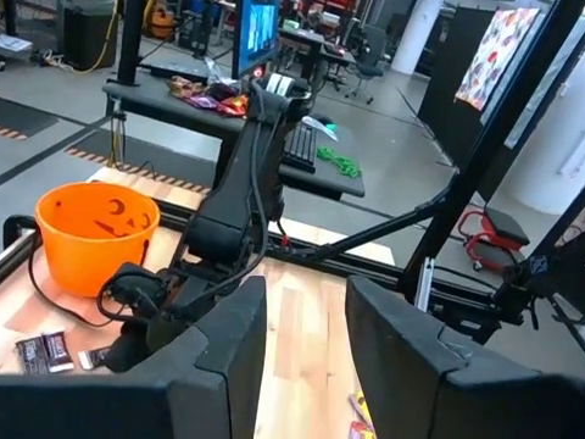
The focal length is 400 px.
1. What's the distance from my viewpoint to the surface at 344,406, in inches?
23.6 in.
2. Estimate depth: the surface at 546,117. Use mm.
4029 mm.
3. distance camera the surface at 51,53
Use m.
4.036 m.
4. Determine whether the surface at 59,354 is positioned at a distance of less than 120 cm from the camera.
Yes.
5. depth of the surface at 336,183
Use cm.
116.5 cm.
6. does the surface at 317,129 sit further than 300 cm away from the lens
No.
